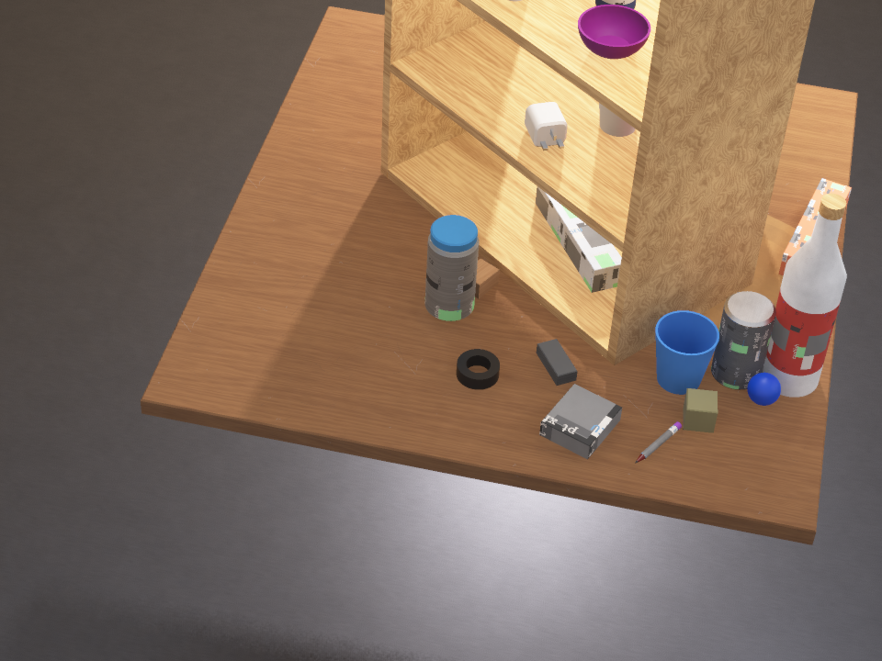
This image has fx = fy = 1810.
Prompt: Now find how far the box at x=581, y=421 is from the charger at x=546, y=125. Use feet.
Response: 1.3 feet

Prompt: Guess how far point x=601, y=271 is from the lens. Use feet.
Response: 8.0 feet

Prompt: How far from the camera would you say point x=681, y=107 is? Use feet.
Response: 7.0 feet

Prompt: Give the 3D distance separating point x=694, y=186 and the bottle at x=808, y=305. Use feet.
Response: 0.7 feet

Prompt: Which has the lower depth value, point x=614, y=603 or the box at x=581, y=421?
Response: the box at x=581, y=421

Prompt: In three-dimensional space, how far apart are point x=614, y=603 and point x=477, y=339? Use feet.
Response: 2.3 feet

